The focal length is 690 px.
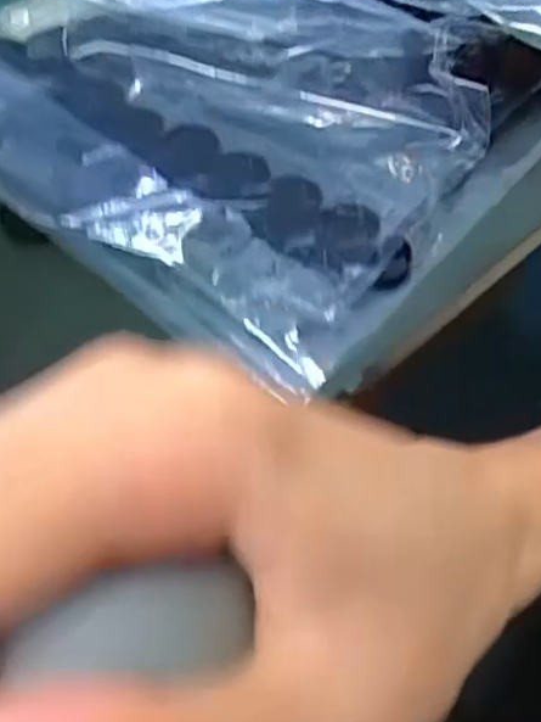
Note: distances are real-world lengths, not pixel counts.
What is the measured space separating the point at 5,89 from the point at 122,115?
0.190 ft

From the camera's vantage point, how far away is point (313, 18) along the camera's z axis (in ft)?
1.278

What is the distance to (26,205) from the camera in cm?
36.3

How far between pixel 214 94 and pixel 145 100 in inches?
1.38

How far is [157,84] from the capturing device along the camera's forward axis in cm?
40.5

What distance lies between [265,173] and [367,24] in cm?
10.1

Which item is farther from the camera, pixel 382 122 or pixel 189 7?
pixel 189 7

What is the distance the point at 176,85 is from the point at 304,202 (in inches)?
4.35

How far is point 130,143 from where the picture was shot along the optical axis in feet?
1.238

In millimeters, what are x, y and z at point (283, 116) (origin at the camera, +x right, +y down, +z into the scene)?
(11, -122, 387)

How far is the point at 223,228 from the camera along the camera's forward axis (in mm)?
336

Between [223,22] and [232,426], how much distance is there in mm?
373

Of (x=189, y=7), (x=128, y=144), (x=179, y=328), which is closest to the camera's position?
(x=179, y=328)

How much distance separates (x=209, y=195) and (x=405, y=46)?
5.49 inches

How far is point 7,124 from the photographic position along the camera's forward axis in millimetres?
388

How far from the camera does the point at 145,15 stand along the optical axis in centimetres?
43.3

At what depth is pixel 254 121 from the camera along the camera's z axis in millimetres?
391

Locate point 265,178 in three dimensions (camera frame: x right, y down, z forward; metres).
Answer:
(0.001, -0.085, 0.358)

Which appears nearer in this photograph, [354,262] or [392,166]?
[354,262]

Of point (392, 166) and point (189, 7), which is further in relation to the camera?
point (189, 7)

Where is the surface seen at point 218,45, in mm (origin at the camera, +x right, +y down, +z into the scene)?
(-22, -162, 410)

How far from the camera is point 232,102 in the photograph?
0.397 meters

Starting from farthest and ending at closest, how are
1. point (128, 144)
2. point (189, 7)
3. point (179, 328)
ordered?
point (189, 7), point (128, 144), point (179, 328)
